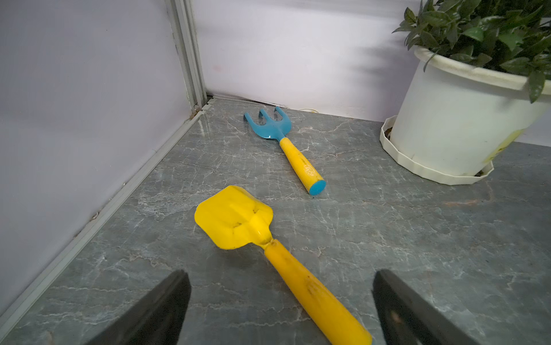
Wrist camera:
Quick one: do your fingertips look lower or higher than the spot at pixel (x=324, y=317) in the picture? The fingertips are higher in the picture.
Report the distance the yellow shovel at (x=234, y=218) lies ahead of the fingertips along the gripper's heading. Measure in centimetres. Approximately 9.5 cm.
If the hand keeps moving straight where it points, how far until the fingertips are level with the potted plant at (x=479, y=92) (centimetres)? 15.6 cm.
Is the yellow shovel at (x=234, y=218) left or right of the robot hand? The answer is left.
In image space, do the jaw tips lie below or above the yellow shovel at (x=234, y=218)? The jaw tips appear below the yellow shovel at (x=234, y=218) in the photo.
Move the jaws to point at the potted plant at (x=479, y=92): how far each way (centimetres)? Jog 21.6 cm to the right and 6.4 cm up.
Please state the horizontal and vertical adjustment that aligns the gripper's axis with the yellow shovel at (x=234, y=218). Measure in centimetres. In the end effector's frame, pointing the fingers straight at the yellow shovel at (x=234, y=218) calls for a shift of 4.5 cm to the left and 4.4 cm down.
